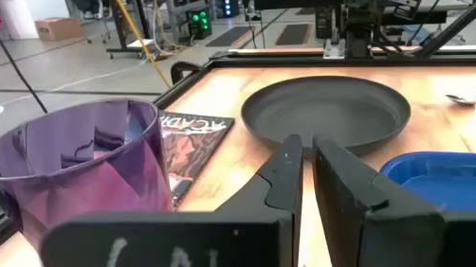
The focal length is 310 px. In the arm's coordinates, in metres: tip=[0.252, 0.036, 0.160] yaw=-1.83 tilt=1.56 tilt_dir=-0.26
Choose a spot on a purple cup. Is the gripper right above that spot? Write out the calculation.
Purple cup: at (101, 178)
Where the gripper would land: below the picture
Error right in the picture ≈ -0.104 m
Error up in the picture ≈ 0.038 m
Picture right, in the arm's axes = (cos(yaw), sin(yaw)) = (cos(-1.83), sin(-1.83)) = (-0.256, -0.967)
Picture up, in the arm's axes = (-sin(yaw), cos(yaw)) = (0.967, -0.256)
Move = error right · picture right + error up · picture up = -0.104 · (-0.256, -0.967) + 0.038 · (0.967, -0.256) = (0.063, 0.091) m
New position = tip + move = (0.252, 0.036) + (0.063, 0.091) = (0.315, 0.127) m
Length of the move = √(0.063² + 0.091²) = 0.111 m
Lined up (within 0.02 m)? 0.111 ≥ 0.02, so no
